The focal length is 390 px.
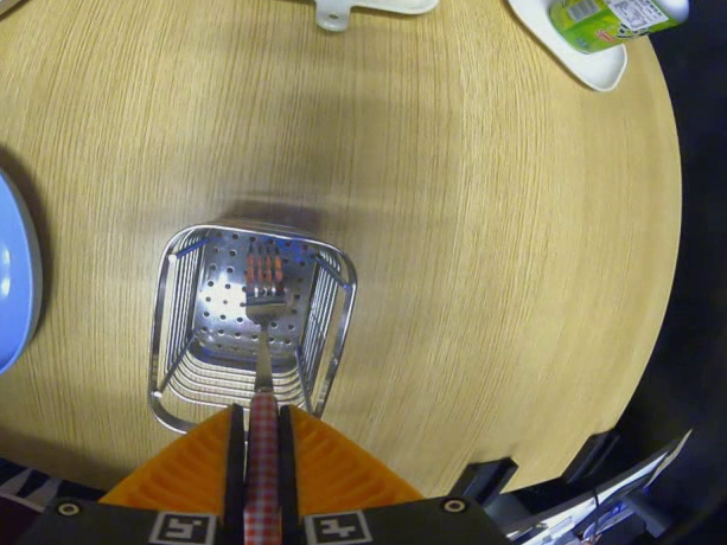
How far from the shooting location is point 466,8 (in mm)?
230

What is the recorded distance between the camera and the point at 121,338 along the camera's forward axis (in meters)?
0.221

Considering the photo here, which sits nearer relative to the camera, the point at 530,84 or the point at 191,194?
the point at 191,194

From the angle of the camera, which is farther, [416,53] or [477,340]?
[477,340]

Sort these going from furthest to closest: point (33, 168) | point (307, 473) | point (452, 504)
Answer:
point (33, 168) > point (307, 473) > point (452, 504)

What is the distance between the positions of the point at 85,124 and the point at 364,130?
18.6 cm

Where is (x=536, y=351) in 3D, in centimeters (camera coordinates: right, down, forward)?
(14.4, 7.2, 29.0)

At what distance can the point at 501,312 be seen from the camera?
0.275 m

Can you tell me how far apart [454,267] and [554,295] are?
98 mm

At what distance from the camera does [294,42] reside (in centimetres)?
21.1

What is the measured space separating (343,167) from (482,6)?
0.207 metres

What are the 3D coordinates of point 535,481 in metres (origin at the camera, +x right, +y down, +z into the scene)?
(0.205, 0.253, 0.330)

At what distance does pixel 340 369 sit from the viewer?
25.5 centimetres

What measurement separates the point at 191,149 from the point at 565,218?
0.905ft

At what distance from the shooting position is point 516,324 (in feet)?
0.918

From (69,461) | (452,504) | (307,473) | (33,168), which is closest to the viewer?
(452,504)

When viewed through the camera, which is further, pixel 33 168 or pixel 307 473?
pixel 33 168

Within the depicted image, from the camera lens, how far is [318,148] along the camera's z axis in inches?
8.96

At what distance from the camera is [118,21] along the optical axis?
0.584 ft

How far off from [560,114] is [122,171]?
329 millimetres

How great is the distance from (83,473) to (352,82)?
0.422 m

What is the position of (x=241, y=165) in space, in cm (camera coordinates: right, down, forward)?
(-7.2, -7.5, 21.9)

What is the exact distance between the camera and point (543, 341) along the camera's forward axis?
29.0 cm
